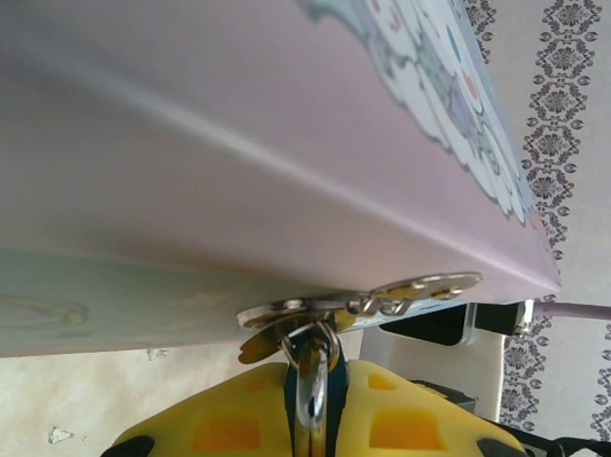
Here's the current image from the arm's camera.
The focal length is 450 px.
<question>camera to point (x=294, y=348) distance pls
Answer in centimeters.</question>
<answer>7.6 centimeters</answer>
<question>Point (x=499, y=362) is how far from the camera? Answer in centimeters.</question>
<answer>18.7 centimeters</answer>
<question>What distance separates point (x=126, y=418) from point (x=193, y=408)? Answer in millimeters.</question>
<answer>150 millimeters</answer>
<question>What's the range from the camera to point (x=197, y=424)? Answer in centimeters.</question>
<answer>6.9 centimeters</answer>
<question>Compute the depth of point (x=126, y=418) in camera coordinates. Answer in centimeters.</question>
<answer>19.8 centimeters</answer>
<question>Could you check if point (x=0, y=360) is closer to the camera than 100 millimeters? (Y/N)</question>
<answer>N</answer>
